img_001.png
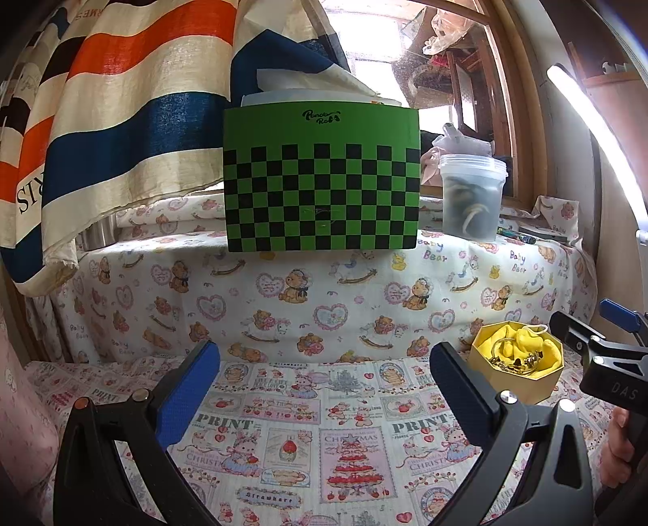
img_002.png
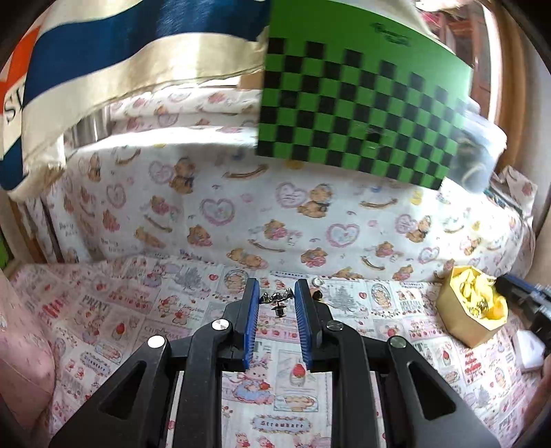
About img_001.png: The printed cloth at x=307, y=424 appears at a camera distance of 0.186 metres.
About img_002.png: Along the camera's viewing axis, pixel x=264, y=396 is 0.126 metres out.
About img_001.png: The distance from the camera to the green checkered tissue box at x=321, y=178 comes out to 0.195 metres.
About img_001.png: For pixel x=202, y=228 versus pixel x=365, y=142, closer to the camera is pixel x=365, y=142.
